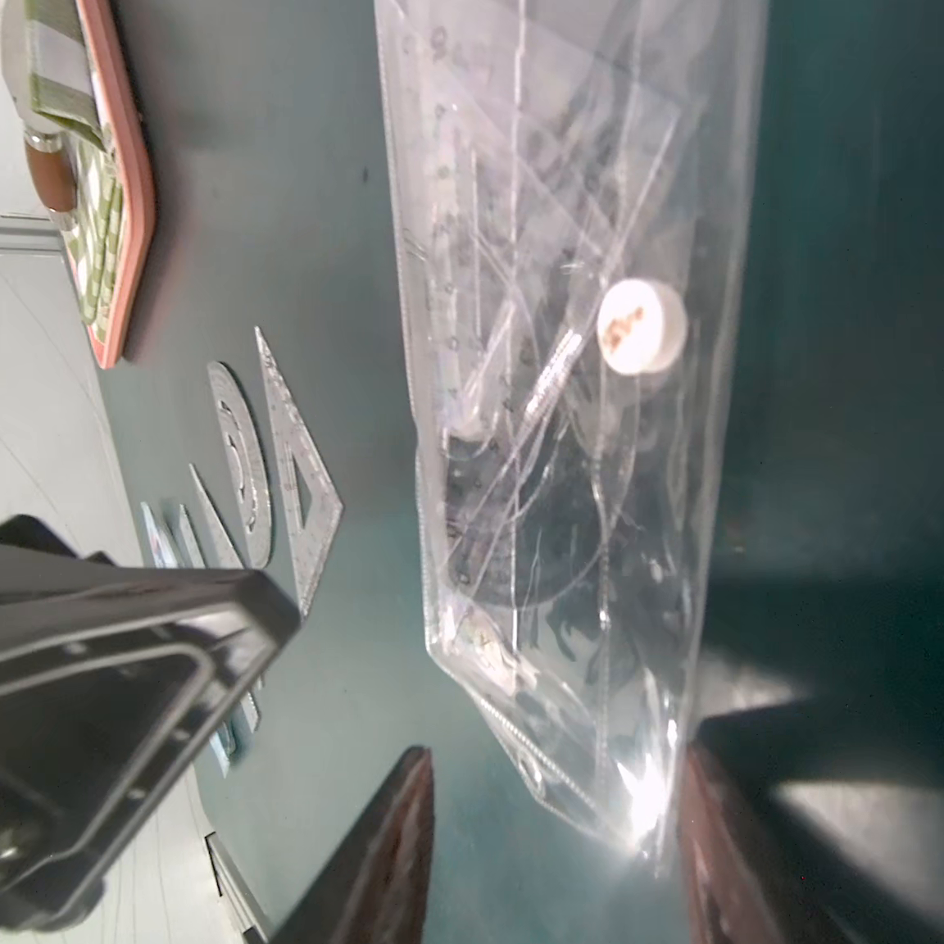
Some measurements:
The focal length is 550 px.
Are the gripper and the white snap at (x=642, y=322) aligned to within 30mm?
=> nope
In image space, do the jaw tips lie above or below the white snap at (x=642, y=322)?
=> below
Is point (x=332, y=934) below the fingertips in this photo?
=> yep
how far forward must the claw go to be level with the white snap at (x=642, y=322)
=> 25mm
